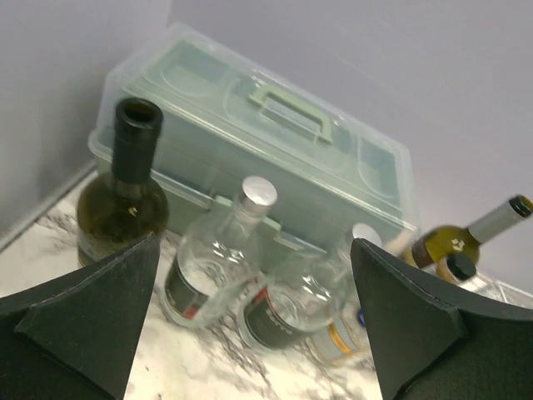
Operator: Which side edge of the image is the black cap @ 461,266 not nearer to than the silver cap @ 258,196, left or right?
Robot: left
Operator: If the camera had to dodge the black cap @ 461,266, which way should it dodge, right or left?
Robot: left
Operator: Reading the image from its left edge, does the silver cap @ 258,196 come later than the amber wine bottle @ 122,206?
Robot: yes
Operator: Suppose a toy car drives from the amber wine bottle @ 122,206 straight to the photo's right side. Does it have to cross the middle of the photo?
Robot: yes
